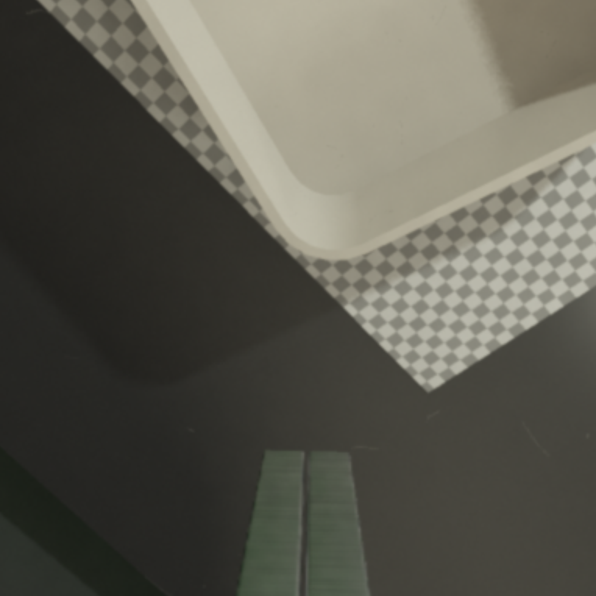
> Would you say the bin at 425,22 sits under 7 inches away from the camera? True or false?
false
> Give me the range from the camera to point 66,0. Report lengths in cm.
32.4 centimetres
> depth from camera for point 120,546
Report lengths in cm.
52.6 centimetres
